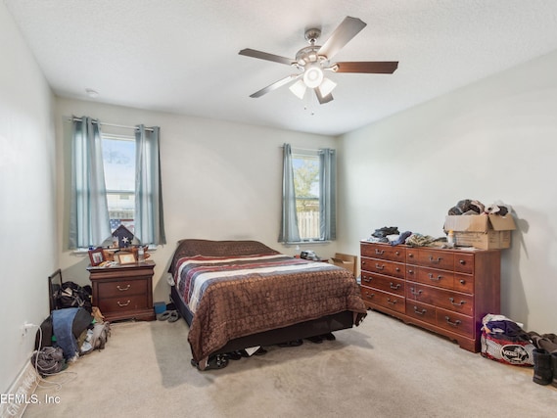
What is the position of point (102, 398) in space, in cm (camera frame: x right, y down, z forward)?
(-123, 132, 196)

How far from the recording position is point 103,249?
357cm

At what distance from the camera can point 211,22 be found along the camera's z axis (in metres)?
2.21

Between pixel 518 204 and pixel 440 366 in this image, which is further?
pixel 518 204

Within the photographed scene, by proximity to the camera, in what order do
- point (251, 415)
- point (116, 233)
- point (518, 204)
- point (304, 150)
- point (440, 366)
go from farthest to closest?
point (304, 150)
point (116, 233)
point (518, 204)
point (440, 366)
point (251, 415)

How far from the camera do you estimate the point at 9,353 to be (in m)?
1.81

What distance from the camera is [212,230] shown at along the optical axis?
4437 millimetres

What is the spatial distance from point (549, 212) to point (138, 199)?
455 cm

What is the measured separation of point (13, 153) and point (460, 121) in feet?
14.4

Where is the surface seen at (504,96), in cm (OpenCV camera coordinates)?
(234, -117, 312)

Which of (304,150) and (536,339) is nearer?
(536,339)

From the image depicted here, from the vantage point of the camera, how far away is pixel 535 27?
7.89ft

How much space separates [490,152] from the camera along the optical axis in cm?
325

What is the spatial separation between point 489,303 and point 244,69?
3.39 meters

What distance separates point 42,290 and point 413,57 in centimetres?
417

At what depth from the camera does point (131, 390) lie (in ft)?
6.82

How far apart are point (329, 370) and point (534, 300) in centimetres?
214

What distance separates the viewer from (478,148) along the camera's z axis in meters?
3.36

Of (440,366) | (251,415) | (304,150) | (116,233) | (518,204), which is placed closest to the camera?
(251,415)

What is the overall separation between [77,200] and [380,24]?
12.4 feet

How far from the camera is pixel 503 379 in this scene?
2.36 meters

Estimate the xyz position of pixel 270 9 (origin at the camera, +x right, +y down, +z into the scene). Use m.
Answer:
(-0.06, -1.43, 2.07)

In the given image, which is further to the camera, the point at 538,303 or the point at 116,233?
the point at 116,233
